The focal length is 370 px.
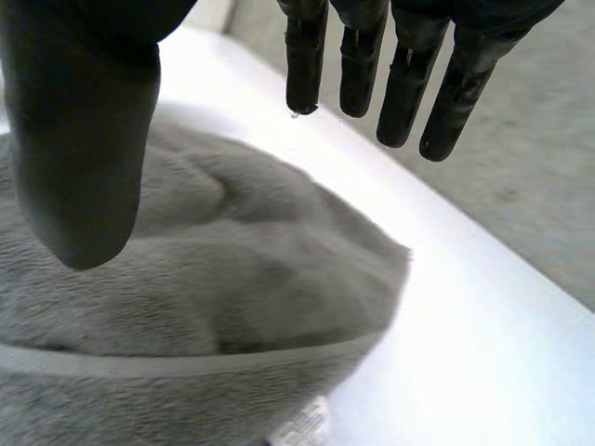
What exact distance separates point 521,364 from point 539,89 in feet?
1.422

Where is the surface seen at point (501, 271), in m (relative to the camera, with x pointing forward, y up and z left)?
(0.574, -0.082, -0.327)

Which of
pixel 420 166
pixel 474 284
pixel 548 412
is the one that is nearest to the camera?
pixel 548 412

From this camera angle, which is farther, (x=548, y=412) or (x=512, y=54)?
(x=512, y=54)

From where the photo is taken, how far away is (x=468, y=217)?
26.63 inches

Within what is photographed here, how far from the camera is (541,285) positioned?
23.18 inches

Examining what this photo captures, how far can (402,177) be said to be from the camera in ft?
2.272

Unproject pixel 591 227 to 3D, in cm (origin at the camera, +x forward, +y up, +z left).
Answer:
(57.3, -1.1, -47.0)

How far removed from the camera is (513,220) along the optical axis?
63.9 cm

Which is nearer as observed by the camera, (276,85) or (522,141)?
(522,141)

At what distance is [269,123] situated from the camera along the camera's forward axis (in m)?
0.631

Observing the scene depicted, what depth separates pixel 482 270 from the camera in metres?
0.553

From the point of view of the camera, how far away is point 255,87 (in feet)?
2.405

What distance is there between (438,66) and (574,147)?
10.23 inches

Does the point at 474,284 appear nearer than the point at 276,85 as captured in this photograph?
Yes

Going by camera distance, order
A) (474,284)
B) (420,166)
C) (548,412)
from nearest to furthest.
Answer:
(548,412), (474,284), (420,166)

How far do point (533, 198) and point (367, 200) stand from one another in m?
0.293

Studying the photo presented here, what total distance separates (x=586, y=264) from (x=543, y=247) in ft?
0.205

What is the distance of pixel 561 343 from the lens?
46.5 cm

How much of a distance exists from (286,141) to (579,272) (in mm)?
526

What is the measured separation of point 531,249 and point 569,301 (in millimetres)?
98

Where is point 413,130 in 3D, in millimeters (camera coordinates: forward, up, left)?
(712, 174, -232)

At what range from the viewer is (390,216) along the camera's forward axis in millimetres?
563
